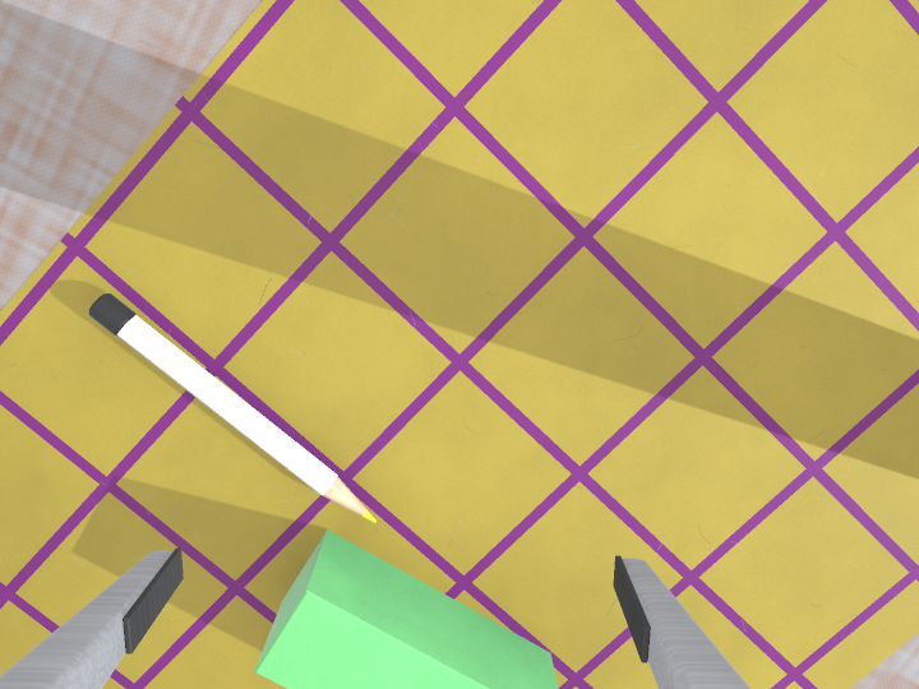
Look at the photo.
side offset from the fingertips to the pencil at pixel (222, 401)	left 7 centimetres
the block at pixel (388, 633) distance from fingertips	11 centimetres
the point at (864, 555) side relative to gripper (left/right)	right
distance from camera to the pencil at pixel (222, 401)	24 centimetres
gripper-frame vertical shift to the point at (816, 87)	up 10 centimetres
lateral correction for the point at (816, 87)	right 12 centimetres
